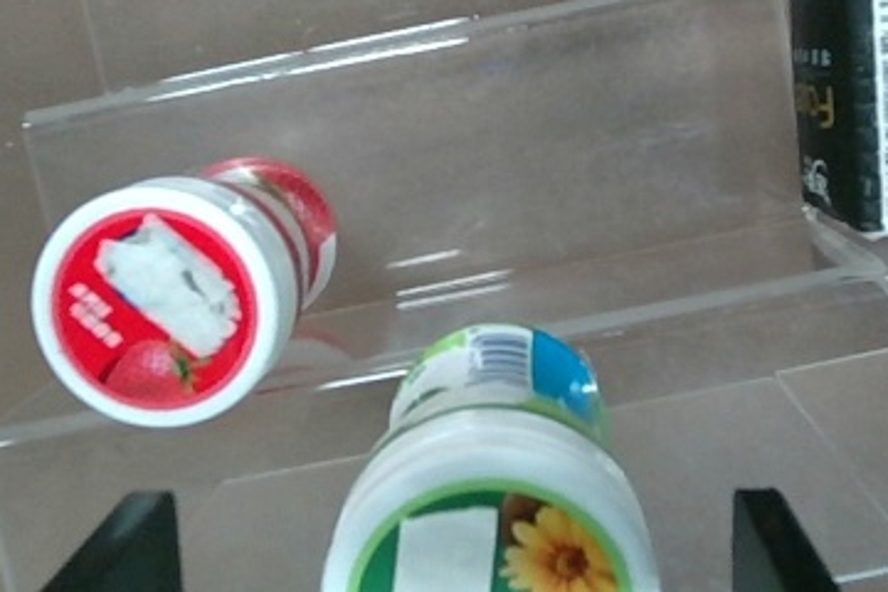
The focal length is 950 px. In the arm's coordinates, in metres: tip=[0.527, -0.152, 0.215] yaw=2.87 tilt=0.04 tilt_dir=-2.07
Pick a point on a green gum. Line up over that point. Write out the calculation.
Green gum: at (492, 588)
Where the gripper would land: (460, 500)
Offset right in the image ≈ 0.005 m
Offset up in the image ≈ -0.012 m
Image right, in the arm's axes = (cos(yaw), sin(yaw)) = (cos(2.87), sin(2.87)) = (-0.963, 0.268)
Image up, in the arm's axes = (-sin(yaw), cos(yaw)) = (-0.268, -0.963)
Move = offset right × image right + offset up × image up = 0.005 × (-0.963, 0.268) + (-0.012) × (-0.268, -0.963) = (-0.002, 0.013) m
Target = tip + move = (0.527, -0.152) + (-0.002, 0.013) = (0.525, -0.139) m
Distance to move = √((-0.002)² + 0.013²) = 0.013 m
Lined up already (within 0.02 m)? 0.013 < 0.02, so yes
